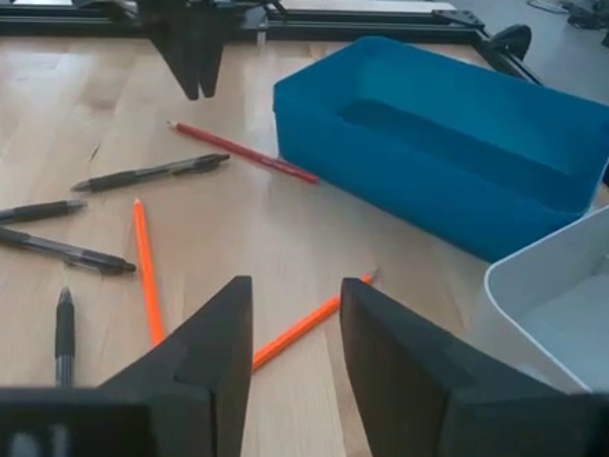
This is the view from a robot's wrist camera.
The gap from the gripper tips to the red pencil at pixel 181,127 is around 15.0 in.
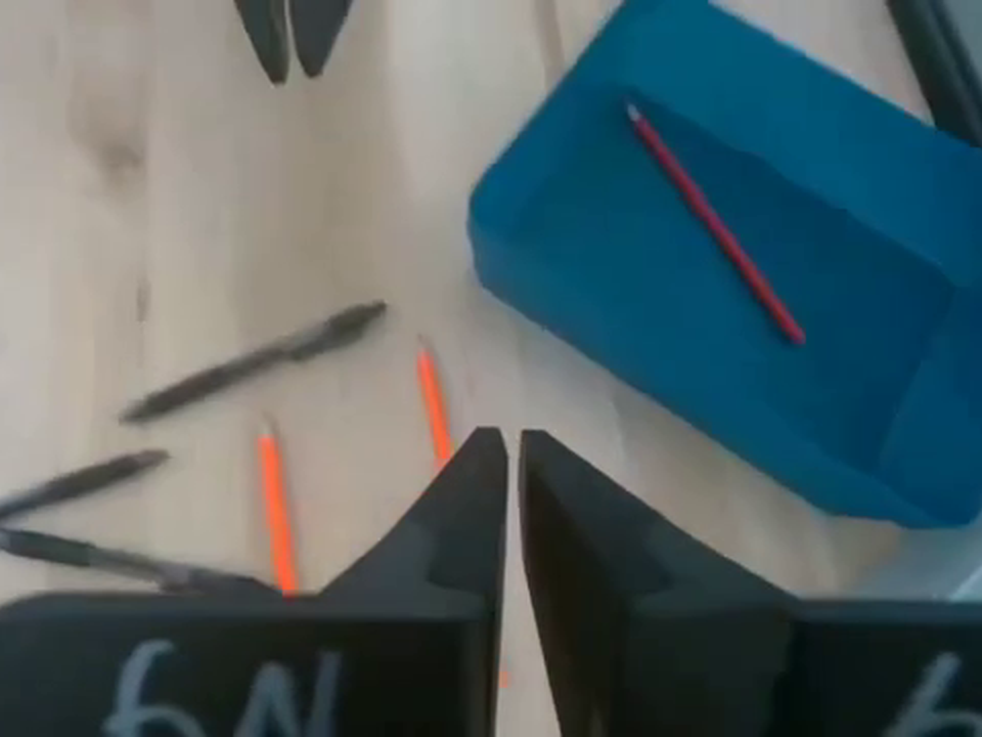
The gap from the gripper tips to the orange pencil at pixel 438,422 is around 8.9 in.
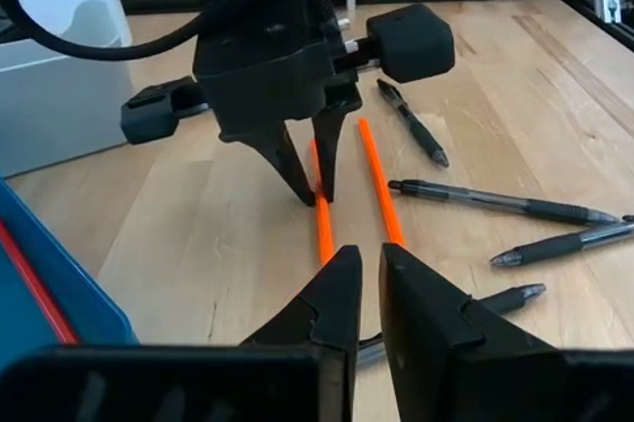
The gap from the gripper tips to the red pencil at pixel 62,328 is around 7.2 in.
